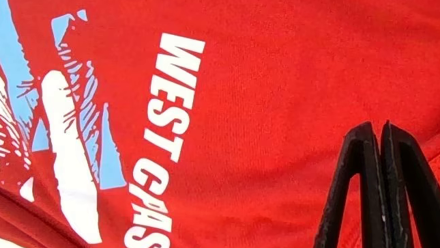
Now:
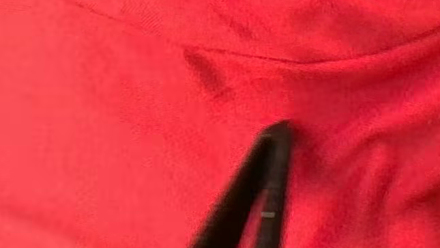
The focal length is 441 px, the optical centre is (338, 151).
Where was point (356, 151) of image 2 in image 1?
out of view
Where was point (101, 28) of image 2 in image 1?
out of view
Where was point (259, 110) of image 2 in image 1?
out of view
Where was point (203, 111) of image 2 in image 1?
out of view
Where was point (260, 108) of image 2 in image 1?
out of view
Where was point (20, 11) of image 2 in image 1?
out of view
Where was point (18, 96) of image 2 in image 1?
out of view
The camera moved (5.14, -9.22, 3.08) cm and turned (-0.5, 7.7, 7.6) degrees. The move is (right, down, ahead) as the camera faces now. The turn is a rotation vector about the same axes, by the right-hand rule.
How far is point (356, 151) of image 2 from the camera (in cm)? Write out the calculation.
Same point in image 1: out of view, so can't triangulate
Estimated depth ≈ 10.7 cm
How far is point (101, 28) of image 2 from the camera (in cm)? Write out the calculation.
Same point in image 1: out of view, so can't triangulate
Estimated depth ≈ 12.0 cm
